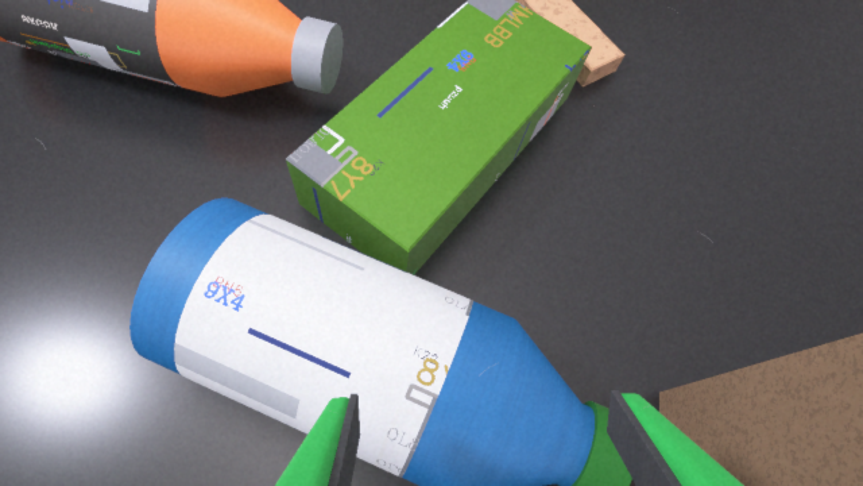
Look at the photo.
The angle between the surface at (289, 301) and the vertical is 88°.
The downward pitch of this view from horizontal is 65°.
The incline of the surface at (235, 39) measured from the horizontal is 52°.
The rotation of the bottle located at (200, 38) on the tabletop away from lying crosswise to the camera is 14°.
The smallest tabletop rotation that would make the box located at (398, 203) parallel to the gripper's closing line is 51°.
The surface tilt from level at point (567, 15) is 0°.
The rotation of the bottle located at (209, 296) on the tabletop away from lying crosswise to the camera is 23°.
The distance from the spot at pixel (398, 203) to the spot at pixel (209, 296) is 0.07 m.
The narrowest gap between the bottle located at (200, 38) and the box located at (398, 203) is 0.02 m.
